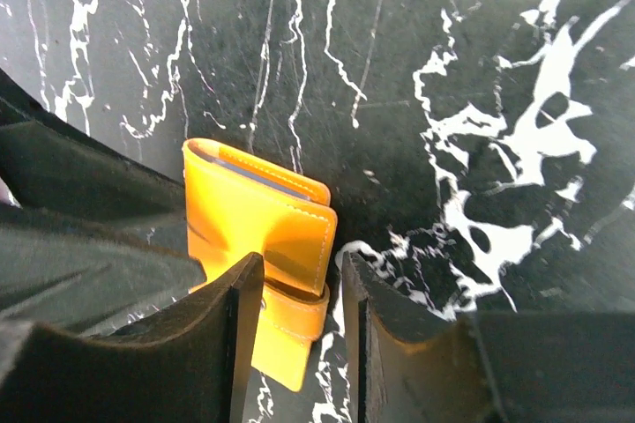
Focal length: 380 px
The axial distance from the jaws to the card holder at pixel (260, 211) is 0.6in.
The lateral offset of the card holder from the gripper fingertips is 0.6in to the left.
